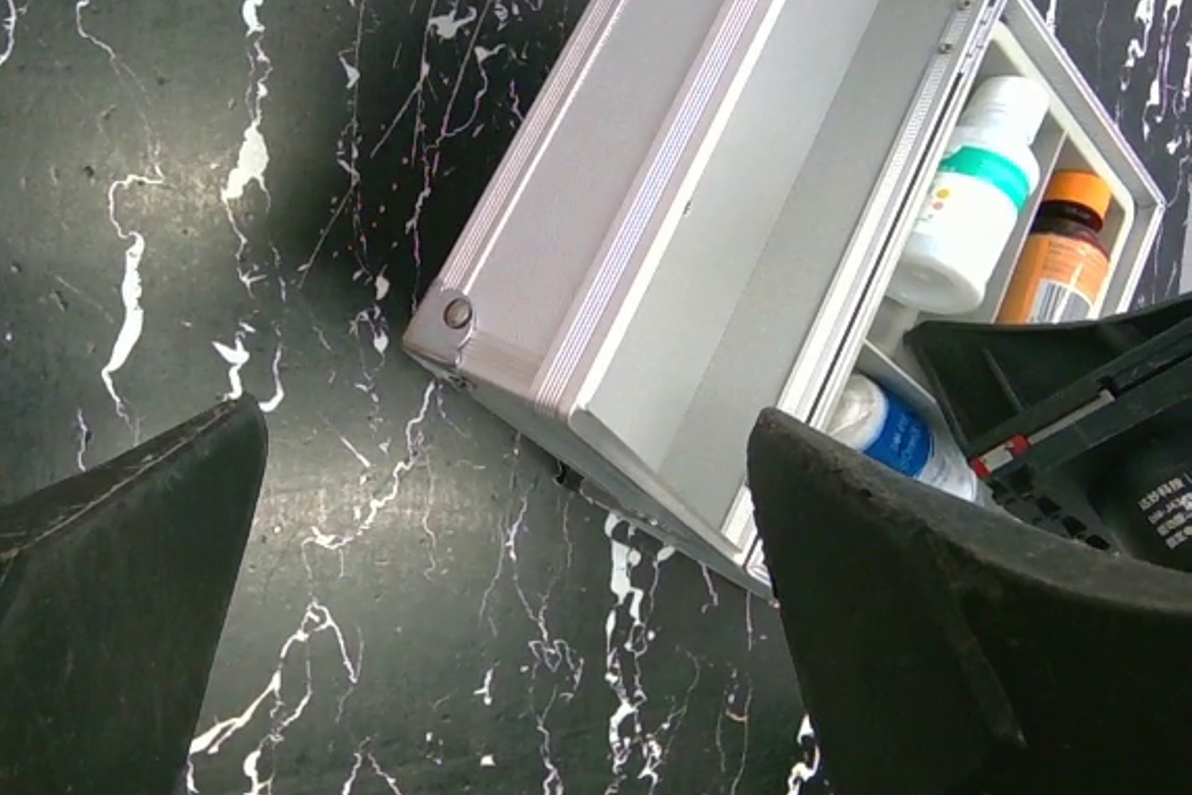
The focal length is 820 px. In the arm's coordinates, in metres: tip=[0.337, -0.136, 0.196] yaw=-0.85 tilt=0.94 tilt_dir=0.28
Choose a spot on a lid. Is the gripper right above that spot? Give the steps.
Lid: pixel (1089, 190)
Where the gripper would land: (501, 419)
Offset right in the picture ~ 0.340 m
Offset up in the picture ~ 0.066 m
Picture right, in the arm's axes = (cos(yaw), sin(yaw)) = (cos(-0.85), sin(-0.85)) = (0.660, -0.751)
Picture up, in the arm's axes = (-sin(yaw), cos(yaw)) = (0.751, 0.660)
Move = offset right * picture right + offset up * picture up = 0.340 * (0.660, -0.751) + 0.066 * (0.751, 0.660) = (0.274, -0.212) m
Target = tip + move = (0.337, -0.136) + (0.274, -0.212) = (0.611, -0.348) m
Distance to move = sqrt(0.274**2 + (-0.212)**2) = 0.346 m
Lined up (within 0.02 m)? 0.346 >= 0.02, so no
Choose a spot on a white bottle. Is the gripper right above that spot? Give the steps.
White bottle: pixel (987, 180)
Where the gripper would land: (501, 419)
Offset right in the picture ~ 0.244 m
Offset up in the picture ~ 0.064 m
Picture right, in the arm's axes = (cos(yaw), sin(yaw)) = (cos(-0.85), sin(-0.85)) = (0.660, -0.751)
Picture up, in the arm's axes = (-sin(yaw), cos(yaw)) = (0.751, 0.660)
Move = offset right * picture right + offset up * picture up = 0.244 * (0.660, -0.751) + 0.064 * (0.751, 0.660) = (0.209, -0.141) m
Target = tip + move = (0.337, -0.136) + (0.209, -0.141) = (0.546, -0.277) m
Distance to move = sqrt(0.209**2 + (-0.141)**2) = 0.252 m
Lined up (within 0.02 m)? 0.252 >= 0.02, so no
